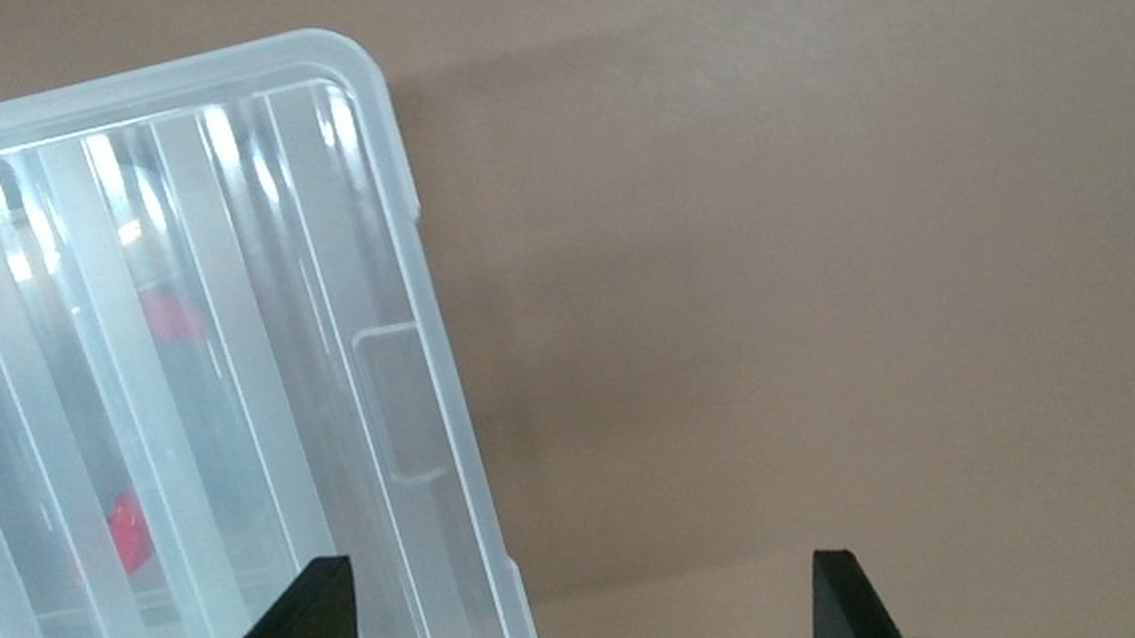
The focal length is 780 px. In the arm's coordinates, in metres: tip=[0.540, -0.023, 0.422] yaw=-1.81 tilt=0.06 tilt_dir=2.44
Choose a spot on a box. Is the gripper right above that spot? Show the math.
Box: at (227, 406)
Spot straight below the gripper: (630, 272)
Offset right in the image: about -0.264 m
Offset up in the image: about -0.074 m
Image right, in the arm's axes = (cos(yaw), sin(yaw)) = (cos(-1.81), sin(-1.81)) = (-0.237, -0.972)
Image up, in the arm's axes = (-sin(yaw), cos(yaw)) = (0.972, -0.237)
Move = offset right * image right + offset up * image up = -0.264 * (-0.237, -0.972) + (-0.074) * (0.972, -0.237) = (-0.009, 0.274) m
Target = tip + move = (0.540, -0.023) + (-0.009, 0.274) = (0.531, 0.251) m
Distance to move = sqrt((-0.009)^2 + 0.274^2) = 0.274 m
Lined up (within 0.02 m)? 0.274 >= 0.02, so no
